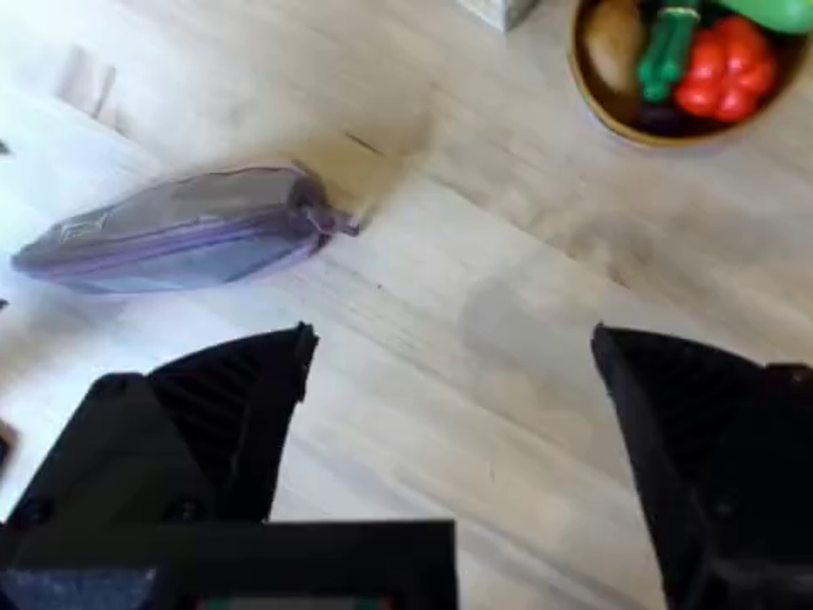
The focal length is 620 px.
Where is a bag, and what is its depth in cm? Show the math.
Location: (178, 229)
Edges: (25, 273), (328, 201)
Size in the image = √((328 - 25)² + (273 - 201)²) = 311 px
Actual size ≈ 22.3 cm
Distance from the camera = focal length × actual size / size in the image = 620 × 22.3 / 311 = 44.5 cm
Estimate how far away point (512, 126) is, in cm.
47.3
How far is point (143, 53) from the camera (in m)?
0.50
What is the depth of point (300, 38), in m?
0.49
